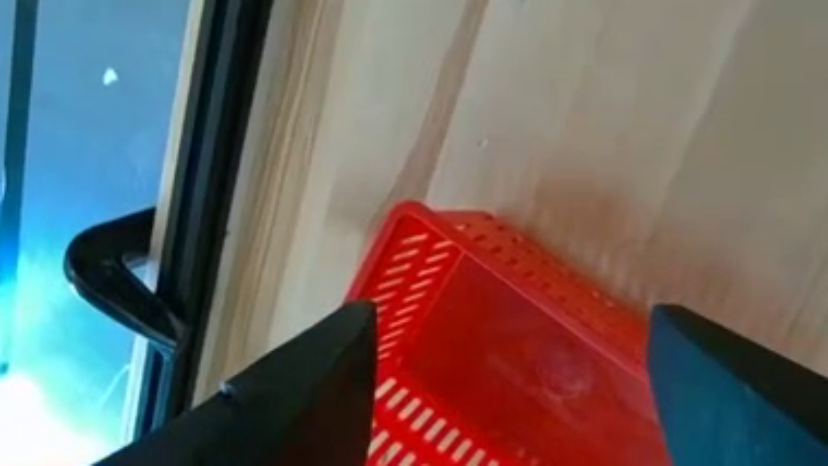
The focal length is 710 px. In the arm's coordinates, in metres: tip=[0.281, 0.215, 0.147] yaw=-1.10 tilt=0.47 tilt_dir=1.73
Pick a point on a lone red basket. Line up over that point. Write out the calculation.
Lone red basket: at (510, 395)
Spot straight below the gripper: (691, 184)
Error right in the image ≈ -0.068 m
Error up in the image ≈ -0.093 m
Image right, in the arm's axes = (cos(yaw), sin(yaw)) = (cos(-1.10), sin(-1.10)) = (0.454, -0.891)
Image up, in the arm's axes = (-sin(yaw), cos(yaw)) = (0.891, 0.454)
Move = error right × image right + error up × image up = -0.068 × (0.454, -0.891) + (-0.093) × (0.891, 0.454) = (-0.114, 0.018) m
Target = tip + move = (0.281, 0.215) + (-0.114, 0.018) = (0.167, 0.233) m
Distance to move = √((-0.114)² + 0.018²) = 0.115 m
Lined up before the move (within 0.02 m)? 0.115 ≥ 0.02, so no
